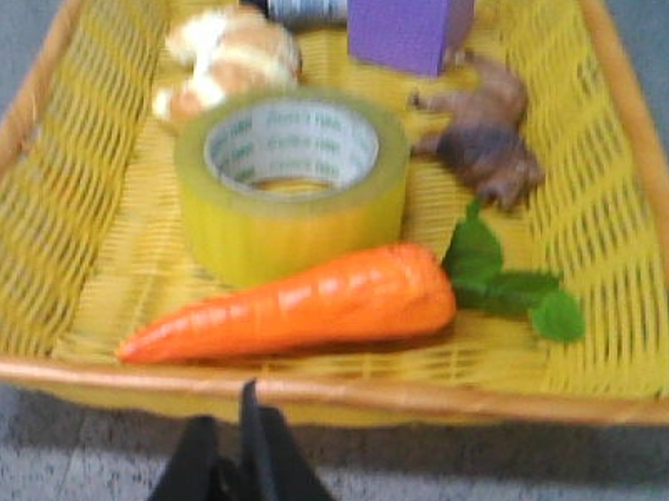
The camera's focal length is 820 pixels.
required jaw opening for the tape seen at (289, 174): 107 mm.
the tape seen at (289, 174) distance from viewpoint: 437 mm.
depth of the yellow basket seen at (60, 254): 381 mm.
